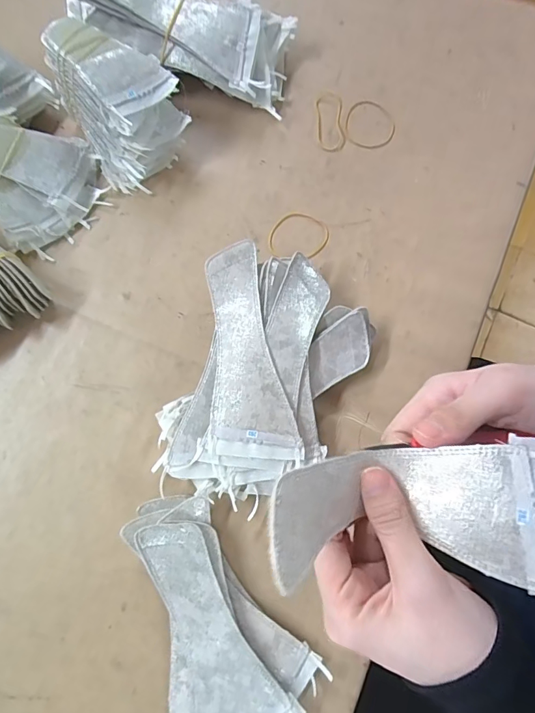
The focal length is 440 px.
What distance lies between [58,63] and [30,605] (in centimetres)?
40.6

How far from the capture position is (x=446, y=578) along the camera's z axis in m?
0.194

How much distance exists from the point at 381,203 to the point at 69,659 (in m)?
0.427

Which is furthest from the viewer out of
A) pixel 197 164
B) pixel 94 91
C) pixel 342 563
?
pixel 197 164

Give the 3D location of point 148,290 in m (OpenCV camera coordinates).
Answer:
(-0.101, -0.056, 0.374)

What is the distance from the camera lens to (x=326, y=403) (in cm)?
35.0

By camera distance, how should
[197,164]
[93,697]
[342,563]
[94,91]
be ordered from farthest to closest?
[197,164]
[94,91]
[93,697]
[342,563]

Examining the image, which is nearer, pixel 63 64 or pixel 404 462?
pixel 404 462

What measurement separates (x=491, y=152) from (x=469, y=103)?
1.99 inches

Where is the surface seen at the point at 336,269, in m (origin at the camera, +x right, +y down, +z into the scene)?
(0.059, -0.074, 0.375)

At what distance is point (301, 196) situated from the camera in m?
0.394

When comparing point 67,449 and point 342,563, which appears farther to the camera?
point 67,449

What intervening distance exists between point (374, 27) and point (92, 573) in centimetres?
54.1

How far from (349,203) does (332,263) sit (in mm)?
59

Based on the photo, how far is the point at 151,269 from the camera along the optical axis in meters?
0.380

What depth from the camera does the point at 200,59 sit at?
14.94 inches

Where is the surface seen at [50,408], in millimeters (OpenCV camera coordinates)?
(-171, 41, 348)

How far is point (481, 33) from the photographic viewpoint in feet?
1.361

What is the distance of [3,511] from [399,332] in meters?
0.334

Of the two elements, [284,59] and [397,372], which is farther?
[284,59]

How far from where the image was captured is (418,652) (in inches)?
7.53

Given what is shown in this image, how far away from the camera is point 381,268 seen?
1.225 feet

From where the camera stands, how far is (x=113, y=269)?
382 millimetres
